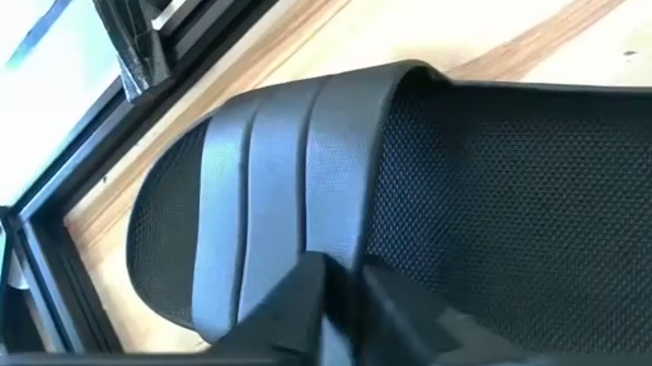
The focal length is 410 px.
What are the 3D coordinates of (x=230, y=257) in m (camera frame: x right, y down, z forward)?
(-0.027, 0.021, 0.116)

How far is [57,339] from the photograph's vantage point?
0.198 metres

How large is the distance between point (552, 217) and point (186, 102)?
0.165 metres

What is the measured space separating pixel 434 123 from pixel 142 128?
152mm

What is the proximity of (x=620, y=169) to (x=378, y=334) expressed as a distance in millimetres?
79

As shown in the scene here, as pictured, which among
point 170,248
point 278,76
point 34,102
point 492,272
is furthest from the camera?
point 34,102

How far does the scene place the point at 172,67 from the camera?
18.4 centimetres

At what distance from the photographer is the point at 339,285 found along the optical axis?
0.096m

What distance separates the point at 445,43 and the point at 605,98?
63mm

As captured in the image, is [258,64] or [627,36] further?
[258,64]

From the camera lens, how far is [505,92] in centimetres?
12.0

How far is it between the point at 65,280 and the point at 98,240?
0.025 m

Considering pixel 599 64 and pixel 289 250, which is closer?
pixel 289 250

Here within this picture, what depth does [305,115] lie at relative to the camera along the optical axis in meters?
0.104

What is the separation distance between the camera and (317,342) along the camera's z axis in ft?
0.235

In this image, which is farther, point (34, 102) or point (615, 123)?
point (34, 102)

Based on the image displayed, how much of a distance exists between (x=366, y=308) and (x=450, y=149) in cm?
5.6

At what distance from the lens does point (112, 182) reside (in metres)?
0.217

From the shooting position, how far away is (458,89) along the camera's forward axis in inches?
4.88

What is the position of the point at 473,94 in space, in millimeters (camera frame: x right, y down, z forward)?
(43, -26, 123)

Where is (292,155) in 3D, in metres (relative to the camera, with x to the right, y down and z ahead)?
(-0.008, -0.007, 0.105)

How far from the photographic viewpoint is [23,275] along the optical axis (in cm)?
21.1

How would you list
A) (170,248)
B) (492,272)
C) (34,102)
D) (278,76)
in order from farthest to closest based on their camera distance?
(34,102)
(278,76)
(170,248)
(492,272)
